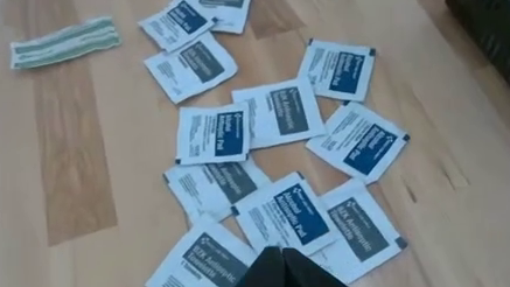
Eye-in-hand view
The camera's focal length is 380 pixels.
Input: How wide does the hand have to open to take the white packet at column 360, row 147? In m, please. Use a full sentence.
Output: The white packet at column 360, row 147 has a width of 0.050 meters.
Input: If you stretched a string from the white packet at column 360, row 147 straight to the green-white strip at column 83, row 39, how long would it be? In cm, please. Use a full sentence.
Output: The green-white strip at column 83, row 39 lies at a distance from the white packet at column 360, row 147 of about 23.3 centimeters.
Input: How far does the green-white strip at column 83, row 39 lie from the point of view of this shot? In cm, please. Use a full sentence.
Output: The green-white strip at column 83, row 39 is at a depth of 30.4 centimeters.
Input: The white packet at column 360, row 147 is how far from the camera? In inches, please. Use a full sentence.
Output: Along the camera's viewing axis, the white packet at column 360, row 147 is 9.8 inches out.
